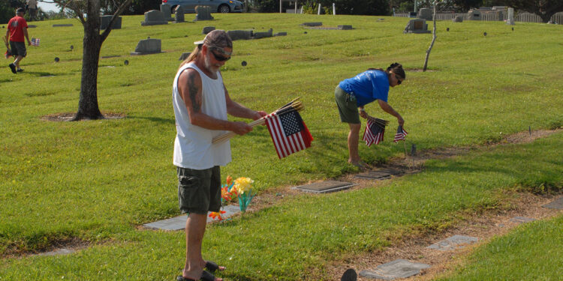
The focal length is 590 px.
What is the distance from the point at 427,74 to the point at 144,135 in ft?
34.8

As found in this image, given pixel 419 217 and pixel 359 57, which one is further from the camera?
pixel 359 57

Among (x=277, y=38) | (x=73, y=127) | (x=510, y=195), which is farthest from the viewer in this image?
(x=277, y=38)

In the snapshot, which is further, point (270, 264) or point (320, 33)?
point (320, 33)

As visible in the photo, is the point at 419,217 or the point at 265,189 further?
the point at 265,189

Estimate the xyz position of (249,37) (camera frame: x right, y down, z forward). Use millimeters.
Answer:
(-1599, -5192, 29609)

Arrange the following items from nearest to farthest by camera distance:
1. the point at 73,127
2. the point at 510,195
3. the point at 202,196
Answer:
the point at 202,196, the point at 510,195, the point at 73,127

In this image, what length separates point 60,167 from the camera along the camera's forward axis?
8.80 metres

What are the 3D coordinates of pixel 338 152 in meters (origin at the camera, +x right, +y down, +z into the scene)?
(0.97, 0.20, 10.02)

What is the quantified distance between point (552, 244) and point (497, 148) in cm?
486

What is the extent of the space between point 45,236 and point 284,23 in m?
33.3

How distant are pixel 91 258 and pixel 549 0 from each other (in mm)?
59569

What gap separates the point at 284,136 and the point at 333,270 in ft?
4.38

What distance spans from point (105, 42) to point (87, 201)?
23.1 meters

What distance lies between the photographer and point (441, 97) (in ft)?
49.5

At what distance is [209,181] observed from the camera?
483cm

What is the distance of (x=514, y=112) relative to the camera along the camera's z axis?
1348 cm

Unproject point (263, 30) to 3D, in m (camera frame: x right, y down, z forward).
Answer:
(-1.03, -6.16, 33.00)

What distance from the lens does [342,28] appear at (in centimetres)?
3456

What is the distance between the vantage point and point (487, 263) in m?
5.38

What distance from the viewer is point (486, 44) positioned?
27.1m

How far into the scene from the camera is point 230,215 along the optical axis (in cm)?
699

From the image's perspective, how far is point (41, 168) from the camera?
8703 mm
